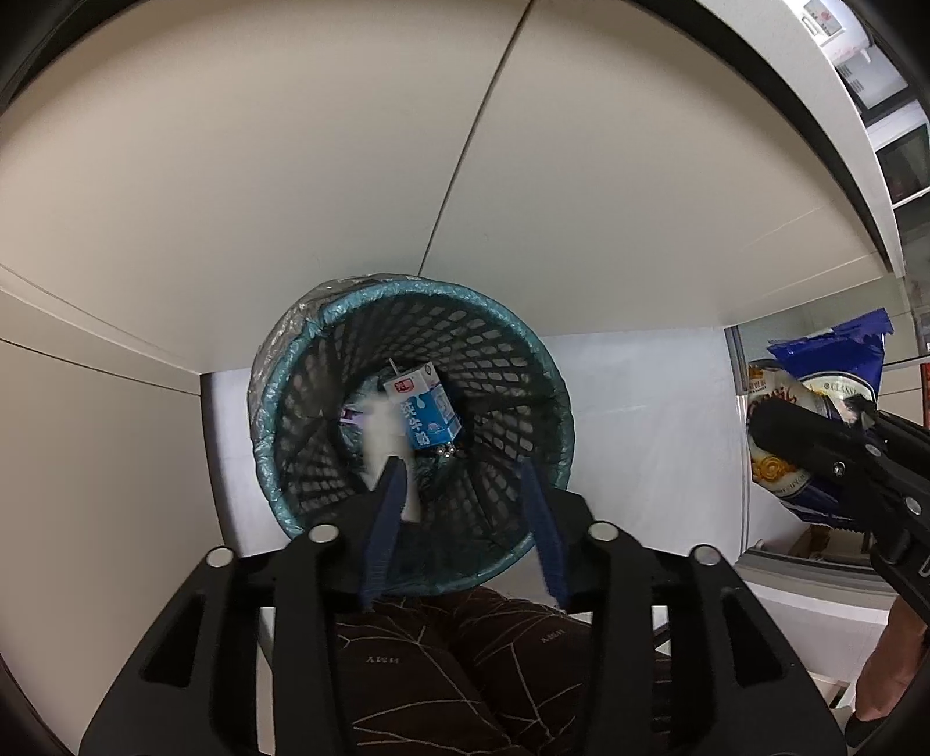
[request] To grasp the blue milk carton @ (428, 410), what opening width is needed? [inches]
[reply] 2.6
[request] What would the blue milk carton @ (428, 410) measure tip to tip? [inches]
[reply] 4.2
[request] what is distance of the blue milk carton @ (428, 410) to the camera
[inches]
[reply] 19.0
